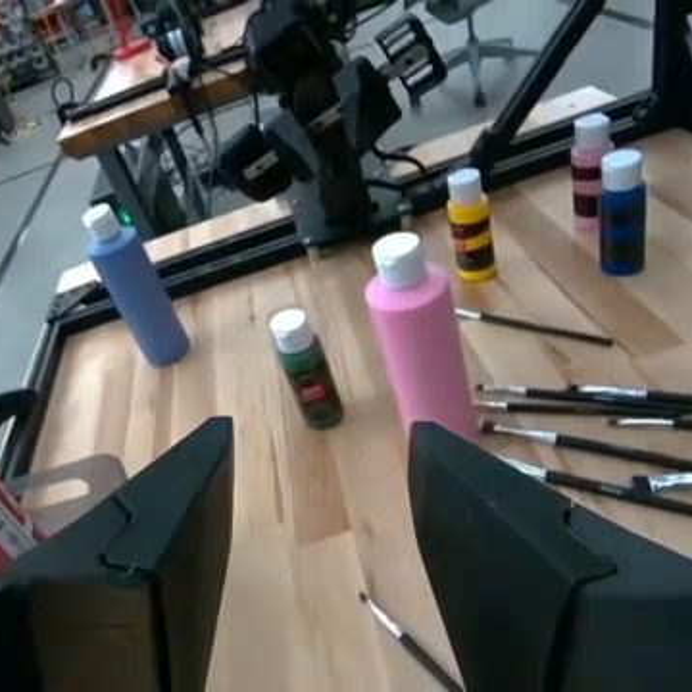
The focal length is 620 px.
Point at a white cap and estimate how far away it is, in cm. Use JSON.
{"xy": [398, 252], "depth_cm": 35.0}
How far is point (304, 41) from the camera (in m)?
0.475
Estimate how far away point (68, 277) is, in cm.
87.2
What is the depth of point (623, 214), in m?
0.481
